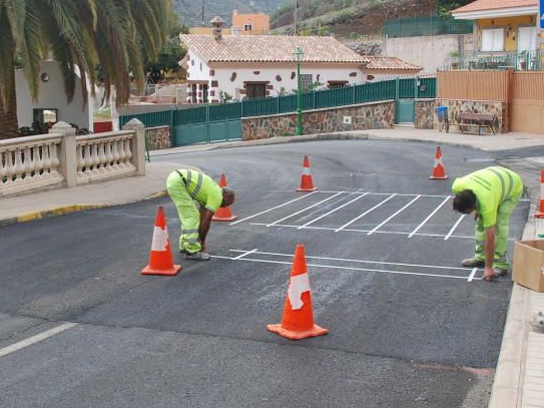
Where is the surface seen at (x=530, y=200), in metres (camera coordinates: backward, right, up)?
(-16.15, 5.08, 0.06)

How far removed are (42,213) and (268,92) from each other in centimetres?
4555

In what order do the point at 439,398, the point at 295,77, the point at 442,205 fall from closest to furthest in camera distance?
the point at 439,398 → the point at 442,205 → the point at 295,77

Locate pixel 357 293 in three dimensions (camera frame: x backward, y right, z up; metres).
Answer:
(-9.00, 0.94, -0.99)

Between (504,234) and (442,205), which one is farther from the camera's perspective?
(442,205)

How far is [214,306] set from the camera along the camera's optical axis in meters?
8.42

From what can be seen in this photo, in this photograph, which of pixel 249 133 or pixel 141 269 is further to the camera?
pixel 249 133

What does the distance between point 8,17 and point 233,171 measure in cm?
875

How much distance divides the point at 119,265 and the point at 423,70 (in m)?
54.5

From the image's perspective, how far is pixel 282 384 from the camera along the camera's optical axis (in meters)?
6.28

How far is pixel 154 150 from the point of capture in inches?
1680

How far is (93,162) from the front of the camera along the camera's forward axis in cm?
1811

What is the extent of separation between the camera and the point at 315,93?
144 feet

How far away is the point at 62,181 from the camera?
16.9 meters

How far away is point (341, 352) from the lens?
23.2 ft

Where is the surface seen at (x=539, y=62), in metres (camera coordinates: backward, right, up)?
(-33.86, 11.03, 5.84)

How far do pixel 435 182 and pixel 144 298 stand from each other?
11.4m

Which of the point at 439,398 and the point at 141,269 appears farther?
the point at 141,269

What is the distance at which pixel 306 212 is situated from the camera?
14.7 meters

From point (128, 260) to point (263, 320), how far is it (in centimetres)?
317

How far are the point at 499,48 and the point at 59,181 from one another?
118 feet

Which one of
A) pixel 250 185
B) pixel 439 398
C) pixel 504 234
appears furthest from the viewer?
pixel 250 185

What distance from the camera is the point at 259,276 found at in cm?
971
